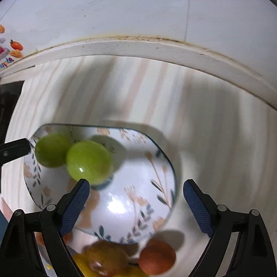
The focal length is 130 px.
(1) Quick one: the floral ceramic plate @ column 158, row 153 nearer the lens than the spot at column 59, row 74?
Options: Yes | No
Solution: Yes
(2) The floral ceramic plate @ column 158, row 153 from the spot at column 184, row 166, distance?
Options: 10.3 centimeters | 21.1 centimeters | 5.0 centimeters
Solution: 5.0 centimeters
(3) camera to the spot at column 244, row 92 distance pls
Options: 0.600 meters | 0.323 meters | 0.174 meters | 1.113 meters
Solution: 0.174 meters
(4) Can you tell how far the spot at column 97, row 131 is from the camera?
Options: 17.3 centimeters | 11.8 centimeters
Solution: 17.3 centimeters
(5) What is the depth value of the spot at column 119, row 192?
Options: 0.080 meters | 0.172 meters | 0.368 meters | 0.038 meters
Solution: 0.172 meters
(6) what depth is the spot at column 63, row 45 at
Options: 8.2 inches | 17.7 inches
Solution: 8.2 inches
